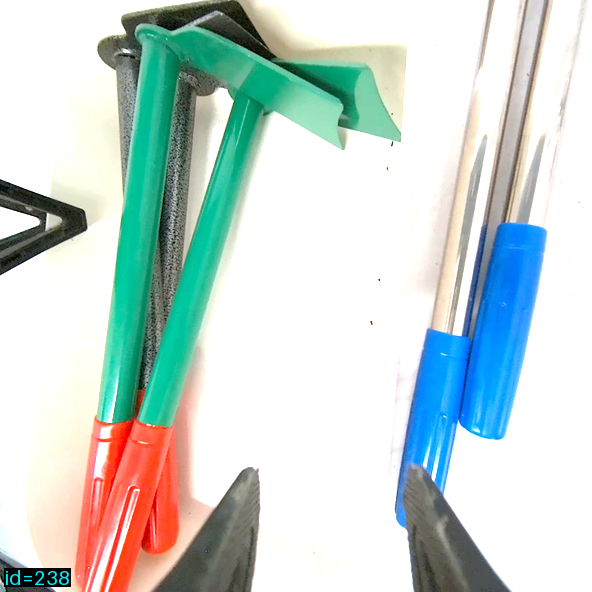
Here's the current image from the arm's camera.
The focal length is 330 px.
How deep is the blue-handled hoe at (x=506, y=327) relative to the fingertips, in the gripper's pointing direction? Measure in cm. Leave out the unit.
9.3
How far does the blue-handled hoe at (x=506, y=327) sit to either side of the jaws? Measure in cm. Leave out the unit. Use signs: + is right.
+9.3
